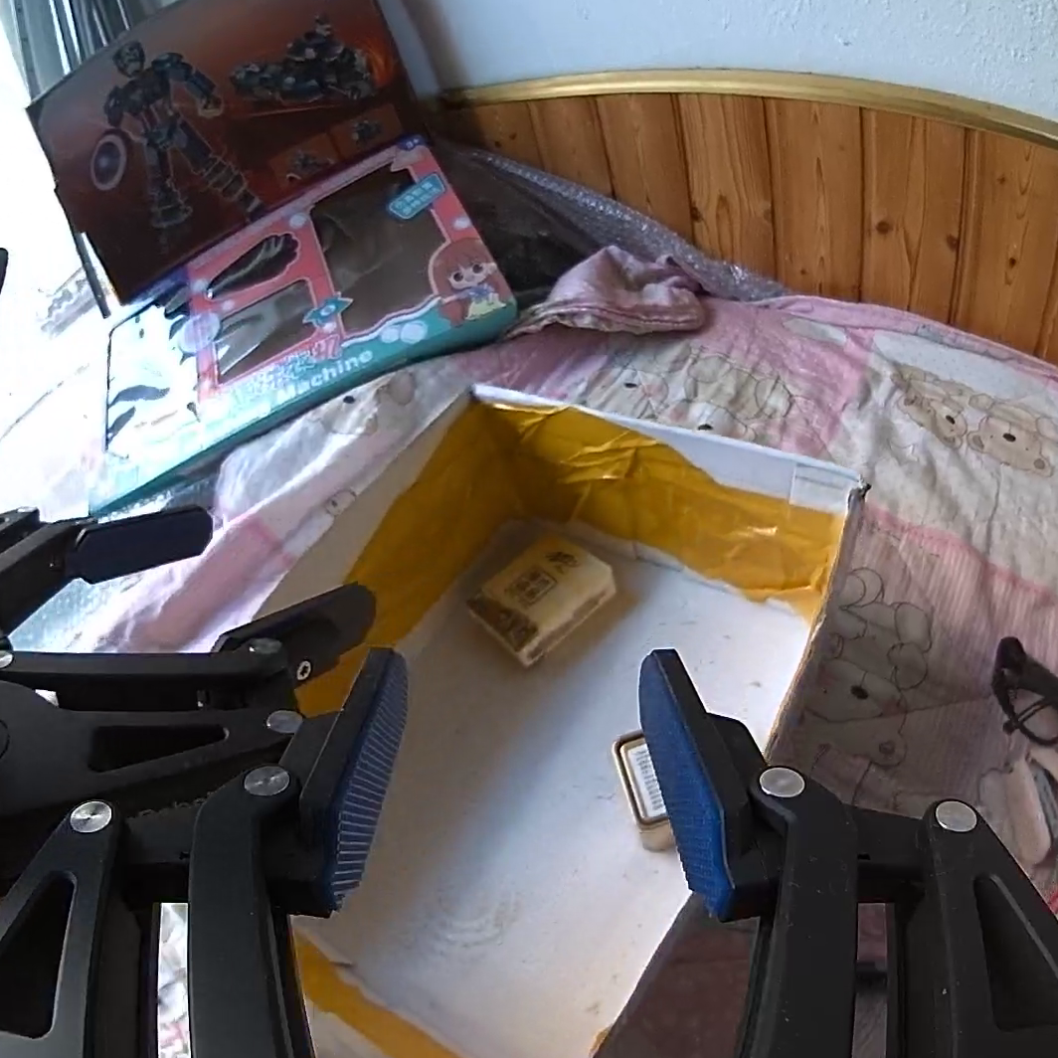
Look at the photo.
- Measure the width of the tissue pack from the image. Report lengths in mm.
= 78
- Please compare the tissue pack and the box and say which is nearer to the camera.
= box
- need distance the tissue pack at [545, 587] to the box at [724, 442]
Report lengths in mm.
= 140
